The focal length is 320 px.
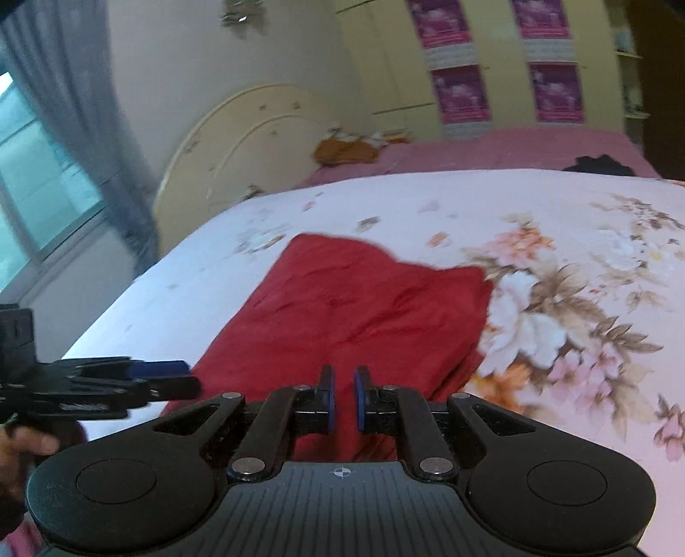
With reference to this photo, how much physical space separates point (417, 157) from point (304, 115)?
0.72 meters

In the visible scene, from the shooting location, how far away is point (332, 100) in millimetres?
1929

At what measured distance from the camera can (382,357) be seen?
223 millimetres

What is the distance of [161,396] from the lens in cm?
19.4

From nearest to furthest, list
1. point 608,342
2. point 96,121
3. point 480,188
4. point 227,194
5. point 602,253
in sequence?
point 608,342 → point 602,253 → point 480,188 → point 96,121 → point 227,194

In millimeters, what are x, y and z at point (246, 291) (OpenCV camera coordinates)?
(-157, -10, 497)

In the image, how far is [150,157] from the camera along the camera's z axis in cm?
104.9

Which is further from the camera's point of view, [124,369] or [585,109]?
[585,109]

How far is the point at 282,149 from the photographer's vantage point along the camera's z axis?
158.0cm

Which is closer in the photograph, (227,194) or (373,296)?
(373,296)

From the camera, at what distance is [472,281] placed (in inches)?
11.00

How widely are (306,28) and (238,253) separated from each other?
2.02m

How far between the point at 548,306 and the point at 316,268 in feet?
0.83

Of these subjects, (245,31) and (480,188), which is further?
(245,31)

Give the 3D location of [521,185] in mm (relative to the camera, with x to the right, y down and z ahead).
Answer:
(324, -204, 495)

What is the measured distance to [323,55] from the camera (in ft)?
5.87

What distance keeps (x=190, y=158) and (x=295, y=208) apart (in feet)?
2.54

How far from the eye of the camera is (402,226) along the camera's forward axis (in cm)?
50.8

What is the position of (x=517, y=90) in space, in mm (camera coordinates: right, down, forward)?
(1246, -1484, 1683)

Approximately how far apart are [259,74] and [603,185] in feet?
5.63

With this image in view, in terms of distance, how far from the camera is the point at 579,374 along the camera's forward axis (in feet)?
0.72

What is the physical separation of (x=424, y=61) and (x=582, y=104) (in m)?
1.23

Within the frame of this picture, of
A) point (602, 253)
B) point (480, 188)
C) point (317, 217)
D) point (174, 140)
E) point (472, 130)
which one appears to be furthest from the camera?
point (472, 130)
